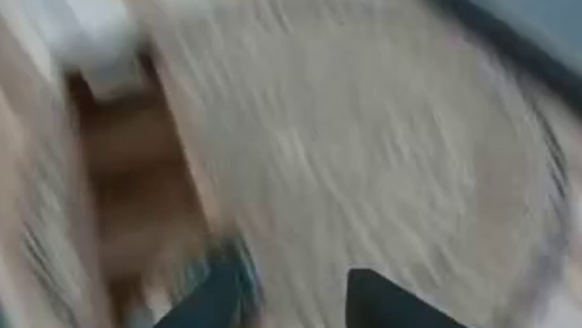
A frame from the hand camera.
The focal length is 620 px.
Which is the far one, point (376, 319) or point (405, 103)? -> Point (405, 103)
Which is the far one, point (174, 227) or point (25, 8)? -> Point (25, 8)
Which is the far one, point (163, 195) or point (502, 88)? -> Point (502, 88)
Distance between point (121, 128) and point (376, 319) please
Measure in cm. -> Approximately 38.3 cm
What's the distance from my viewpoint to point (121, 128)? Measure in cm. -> Approximately 44.3 cm
